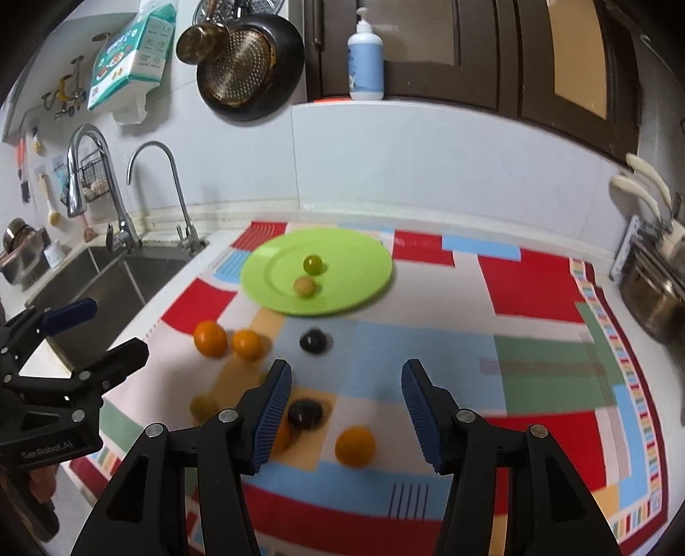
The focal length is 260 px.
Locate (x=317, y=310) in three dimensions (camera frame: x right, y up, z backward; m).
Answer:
(-0.032, -0.018, -0.296)

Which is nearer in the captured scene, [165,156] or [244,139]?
[244,139]

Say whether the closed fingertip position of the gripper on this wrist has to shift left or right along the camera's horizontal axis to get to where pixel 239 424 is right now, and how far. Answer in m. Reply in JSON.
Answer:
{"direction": "left", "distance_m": 0.035}

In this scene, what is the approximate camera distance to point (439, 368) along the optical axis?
0.816 ft

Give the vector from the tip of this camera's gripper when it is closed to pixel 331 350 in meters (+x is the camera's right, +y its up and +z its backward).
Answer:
(-0.017, -0.022, -0.143)

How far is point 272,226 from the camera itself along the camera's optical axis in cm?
48.5

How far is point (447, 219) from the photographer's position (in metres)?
0.427

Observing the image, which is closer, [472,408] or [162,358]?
[472,408]

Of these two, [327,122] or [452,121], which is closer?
[452,121]

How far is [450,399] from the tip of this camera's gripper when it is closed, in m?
0.058

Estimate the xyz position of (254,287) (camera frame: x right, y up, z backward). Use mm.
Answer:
(-121, 9, -336)

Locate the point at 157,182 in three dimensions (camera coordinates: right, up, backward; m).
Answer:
(-0.486, 0.287, -0.504)

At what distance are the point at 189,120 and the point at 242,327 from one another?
1.526ft

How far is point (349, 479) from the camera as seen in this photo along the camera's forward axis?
168 millimetres

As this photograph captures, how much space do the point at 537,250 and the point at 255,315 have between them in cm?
49.6

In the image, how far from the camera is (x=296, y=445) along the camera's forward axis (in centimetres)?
19.1

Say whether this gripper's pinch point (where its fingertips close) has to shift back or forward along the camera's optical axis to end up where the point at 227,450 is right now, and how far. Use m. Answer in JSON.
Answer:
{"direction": "back", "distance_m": 0.071}

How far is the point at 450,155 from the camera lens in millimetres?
364

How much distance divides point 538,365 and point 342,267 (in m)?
0.295

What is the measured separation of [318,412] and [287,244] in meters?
0.298

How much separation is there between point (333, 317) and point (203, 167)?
450 millimetres

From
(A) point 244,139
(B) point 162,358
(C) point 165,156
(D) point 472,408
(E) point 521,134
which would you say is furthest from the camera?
(C) point 165,156

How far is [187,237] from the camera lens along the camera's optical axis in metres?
0.458

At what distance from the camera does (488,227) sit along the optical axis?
0.412 metres

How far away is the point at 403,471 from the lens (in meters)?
0.171

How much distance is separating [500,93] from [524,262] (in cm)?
31.8

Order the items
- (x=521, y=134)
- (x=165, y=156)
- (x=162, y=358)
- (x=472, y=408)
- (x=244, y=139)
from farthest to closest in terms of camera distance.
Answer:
1. (x=165, y=156)
2. (x=244, y=139)
3. (x=521, y=134)
4. (x=162, y=358)
5. (x=472, y=408)
